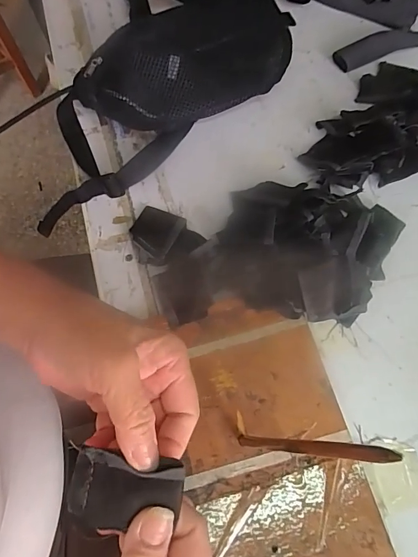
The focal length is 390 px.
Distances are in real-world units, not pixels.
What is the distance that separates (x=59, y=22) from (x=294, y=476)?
606 millimetres

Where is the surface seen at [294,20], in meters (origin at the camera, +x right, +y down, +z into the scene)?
(0.120, -0.363, 0.534)

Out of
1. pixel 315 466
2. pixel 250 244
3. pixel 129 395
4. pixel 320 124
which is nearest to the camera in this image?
pixel 129 395

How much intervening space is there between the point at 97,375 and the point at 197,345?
7.04 inches

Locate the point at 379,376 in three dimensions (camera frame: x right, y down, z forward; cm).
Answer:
(15.6, 8.9, 37.7)

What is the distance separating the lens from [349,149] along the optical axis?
437 mm

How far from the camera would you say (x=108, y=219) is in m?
0.405

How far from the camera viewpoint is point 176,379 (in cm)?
21.8

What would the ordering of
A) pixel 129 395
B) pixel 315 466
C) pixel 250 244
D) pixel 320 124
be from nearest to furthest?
pixel 129 395 → pixel 315 466 → pixel 250 244 → pixel 320 124

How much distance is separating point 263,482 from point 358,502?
77 mm

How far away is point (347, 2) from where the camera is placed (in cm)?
54.3

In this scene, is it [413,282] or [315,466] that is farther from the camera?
[413,282]

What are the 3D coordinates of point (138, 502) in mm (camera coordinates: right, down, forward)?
(-35, 109, 196)

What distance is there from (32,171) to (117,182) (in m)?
1.072

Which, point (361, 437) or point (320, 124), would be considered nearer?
point (361, 437)

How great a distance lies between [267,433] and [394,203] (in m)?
0.286

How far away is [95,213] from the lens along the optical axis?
1.335ft

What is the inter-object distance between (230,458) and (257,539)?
0.058m

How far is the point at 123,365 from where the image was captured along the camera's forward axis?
0.186 meters

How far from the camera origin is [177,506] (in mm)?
197

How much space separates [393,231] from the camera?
410 mm

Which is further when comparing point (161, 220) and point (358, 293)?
point (161, 220)

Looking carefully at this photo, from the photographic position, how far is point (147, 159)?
0.410 m
